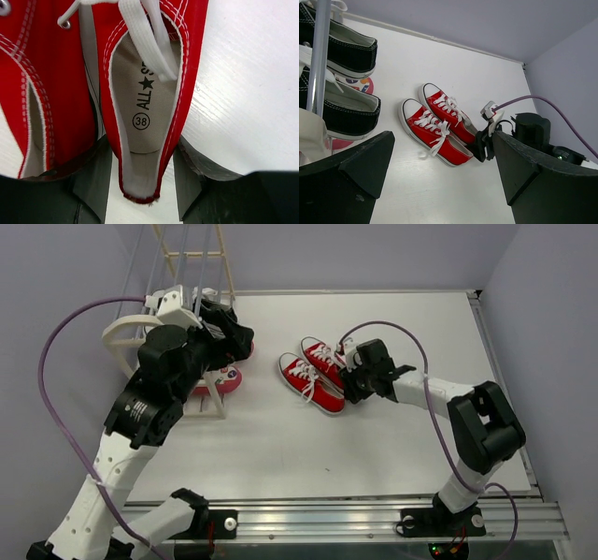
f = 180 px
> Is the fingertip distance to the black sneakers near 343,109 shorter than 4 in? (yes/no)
No
